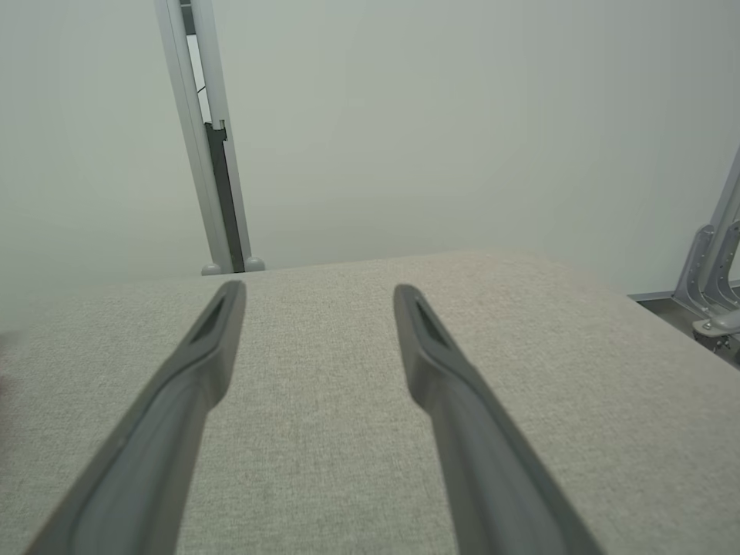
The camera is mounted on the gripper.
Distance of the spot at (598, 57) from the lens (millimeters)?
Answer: about 659 millimeters
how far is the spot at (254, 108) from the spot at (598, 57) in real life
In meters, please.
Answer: about 0.576 meters
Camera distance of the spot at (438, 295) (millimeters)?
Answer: about 355 millimeters
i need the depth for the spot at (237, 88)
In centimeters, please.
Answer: about 57.7 centimeters
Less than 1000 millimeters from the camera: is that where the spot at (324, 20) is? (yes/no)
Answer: yes
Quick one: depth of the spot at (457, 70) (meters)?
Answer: about 0.628 meters
